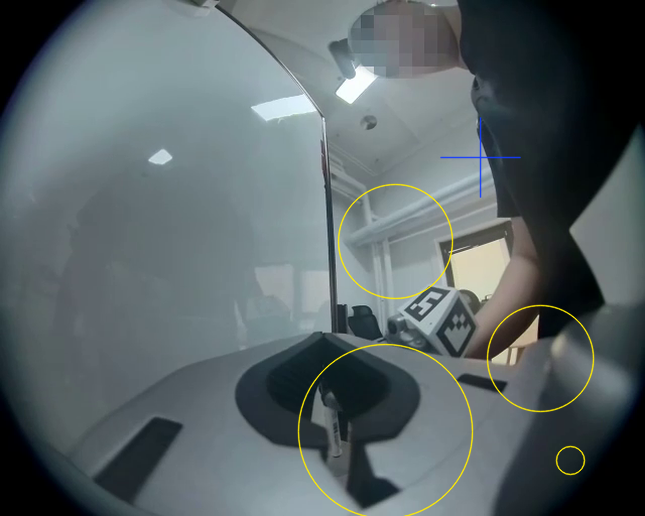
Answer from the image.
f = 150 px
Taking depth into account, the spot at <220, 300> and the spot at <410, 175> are 245cm apart.
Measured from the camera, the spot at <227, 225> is 12cm away.
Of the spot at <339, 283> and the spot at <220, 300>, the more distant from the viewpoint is the spot at <339, 283>.
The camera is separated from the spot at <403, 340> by 16cm.
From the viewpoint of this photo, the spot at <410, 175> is 180cm away.
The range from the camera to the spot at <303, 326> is 19cm.
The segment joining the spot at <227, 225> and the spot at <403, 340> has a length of 22cm.
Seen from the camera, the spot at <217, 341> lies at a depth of 10cm.
